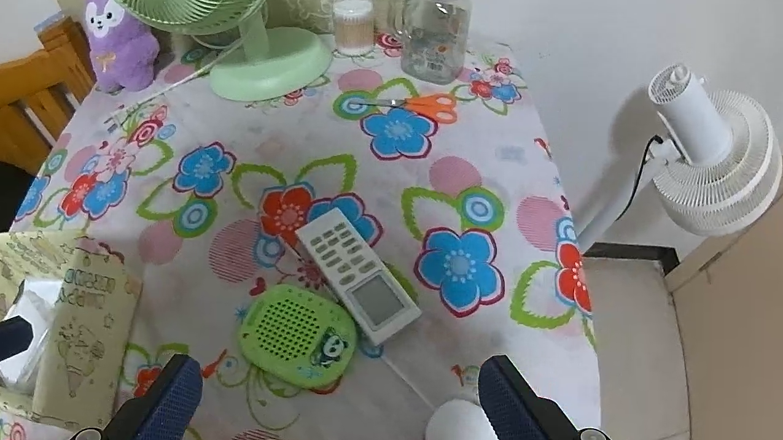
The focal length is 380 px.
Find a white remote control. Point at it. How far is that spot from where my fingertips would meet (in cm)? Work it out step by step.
Where the fingertips would meet: pixel (342, 361), depth ≈ 12.9 cm
White remote control: pixel (354, 270), depth ≈ 30.1 cm
Ahead = object depth − fingertip depth = 30.1 − 12.9 = 17.2 cm
Right of the fingertips ≈ 1.1 cm
Down from the fingertips ≈ -2.6 cm
Distance = √(ahead² + right² + down²) = √(17.2² + 1.1² + (-2.6)²) = 17.4 cm
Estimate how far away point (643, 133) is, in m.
0.583
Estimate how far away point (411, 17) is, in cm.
37.2
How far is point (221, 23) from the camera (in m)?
0.340
